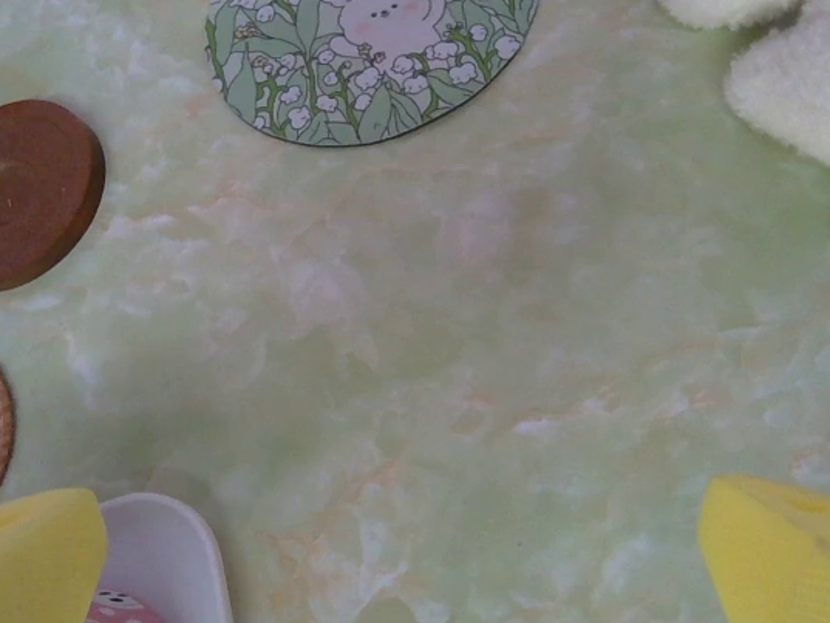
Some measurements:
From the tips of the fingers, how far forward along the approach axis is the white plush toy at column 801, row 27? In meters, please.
0.169

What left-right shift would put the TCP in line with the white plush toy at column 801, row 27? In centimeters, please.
right: 15.0

